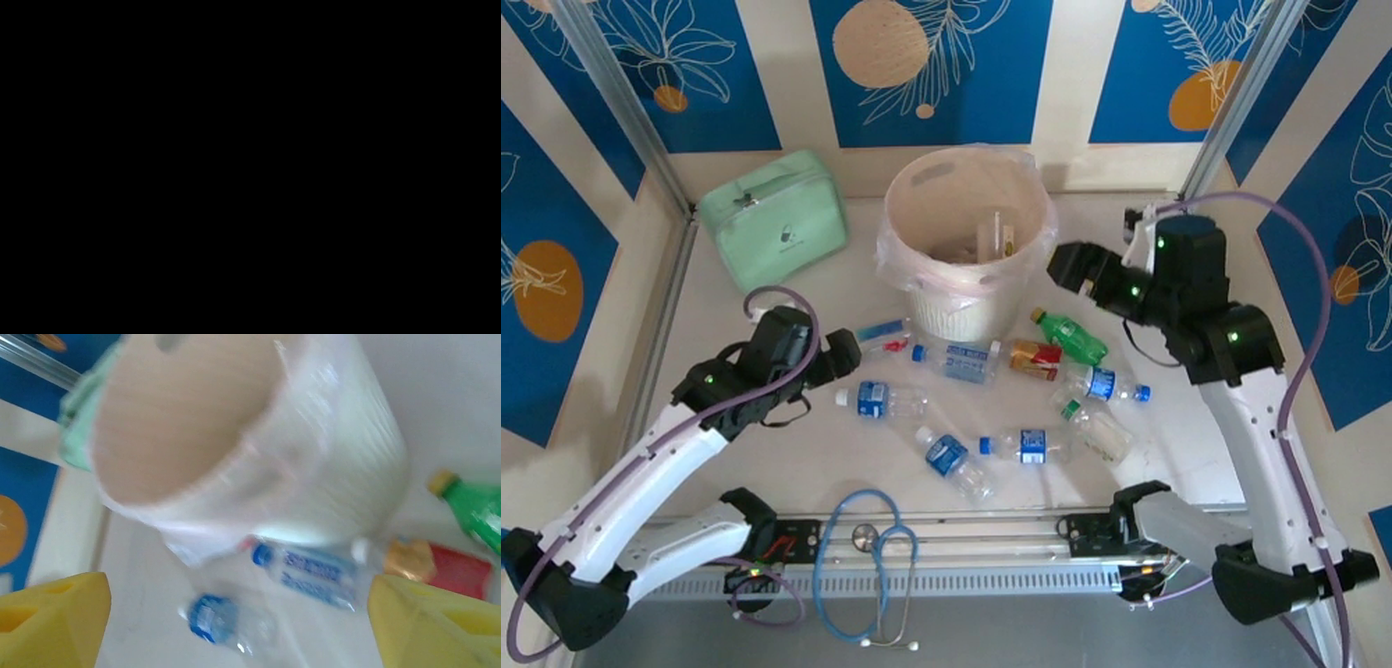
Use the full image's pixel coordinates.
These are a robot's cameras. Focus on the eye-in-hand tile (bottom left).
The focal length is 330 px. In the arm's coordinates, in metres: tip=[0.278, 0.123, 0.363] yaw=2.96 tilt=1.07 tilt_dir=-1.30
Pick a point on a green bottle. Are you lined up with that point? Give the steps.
Green bottle: pixel (476, 510)
Spot straight below the gripper: (443, 618)
Error right in the picture ≈ 0.057 m
Error up in the picture ≈ 0.092 m
Picture right, in the arm's axes = (cos(yaw), sin(yaw)) = (cos(2.96), sin(2.96)) = (-0.984, 0.181)
Picture up, in the arm's axes = (-sin(yaw), cos(yaw)) = (-0.181, -0.984)
Move = error right × picture right + error up × picture up = 0.057 × (-0.984, 0.181) + 0.092 × (-0.181, -0.984) = (-0.073, -0.080) m
New position = tip + move = (0.278, 0.123) + (-0.073, -0.080) = (0.205, 0.043) m
Length of the move = √((-0.073)² + (-0.080)²) = 0.108 m
Lined up (within 0.02 m)? 0.108 ≥ 0.02, so no
